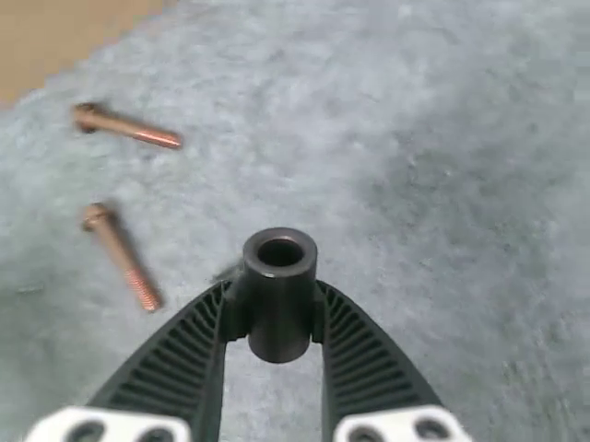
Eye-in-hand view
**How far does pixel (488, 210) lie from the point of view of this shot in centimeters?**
21.7 centimetres

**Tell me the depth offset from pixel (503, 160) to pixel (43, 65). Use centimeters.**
5.9 centimetres

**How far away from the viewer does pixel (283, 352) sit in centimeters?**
12.1 centimetres

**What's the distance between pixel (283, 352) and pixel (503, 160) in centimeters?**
16.4 centimetres

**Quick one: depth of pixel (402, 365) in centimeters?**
9.1 centimetres

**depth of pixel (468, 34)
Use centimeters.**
23.5 centimetres

